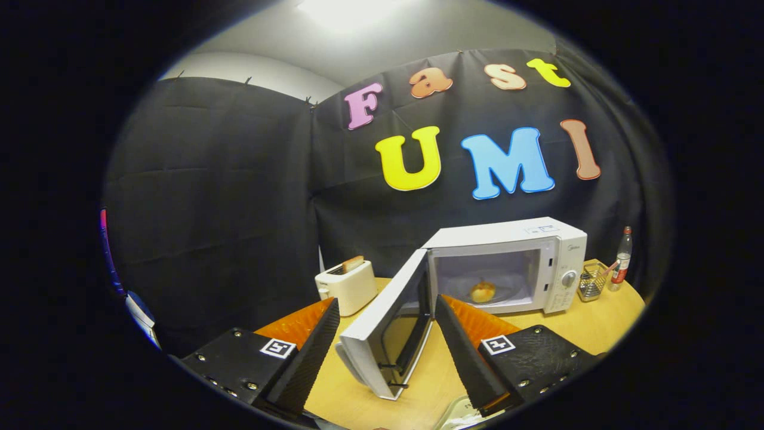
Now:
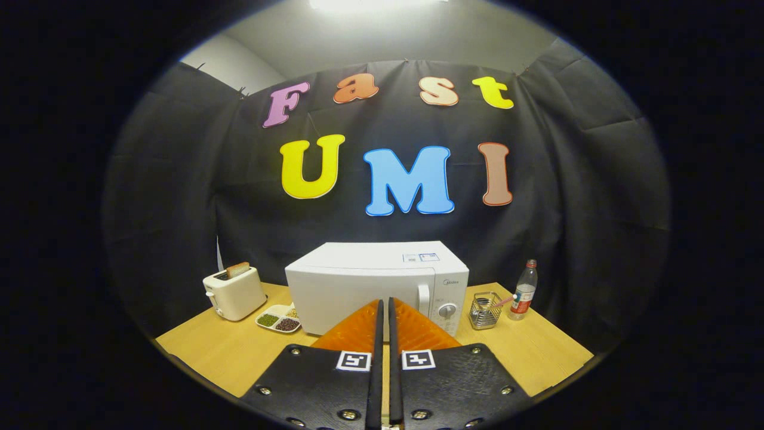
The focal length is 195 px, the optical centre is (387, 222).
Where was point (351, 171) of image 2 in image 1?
[449, 160]
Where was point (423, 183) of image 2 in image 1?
[522, 163]
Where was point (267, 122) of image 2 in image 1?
[352, 124]
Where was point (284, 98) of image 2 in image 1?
[360, 100]
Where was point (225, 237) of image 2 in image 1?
[328, 238]
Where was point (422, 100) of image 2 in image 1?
[496, 86]
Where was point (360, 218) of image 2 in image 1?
[465, 204]
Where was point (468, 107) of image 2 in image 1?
[536, 88]
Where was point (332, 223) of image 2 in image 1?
[438, 211]
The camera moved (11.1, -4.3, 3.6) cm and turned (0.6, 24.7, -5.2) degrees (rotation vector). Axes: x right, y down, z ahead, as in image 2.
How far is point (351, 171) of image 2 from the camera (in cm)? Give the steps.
Same point in image 1: (449, 160)
Lens distortion: too large to triangulate
Depth ≈ 75.5 cm
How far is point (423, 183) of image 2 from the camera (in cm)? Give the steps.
Same point in image 1: (522, 163)
Lens distortion: too large to triangulate
Depth ≈ 73.7 cm
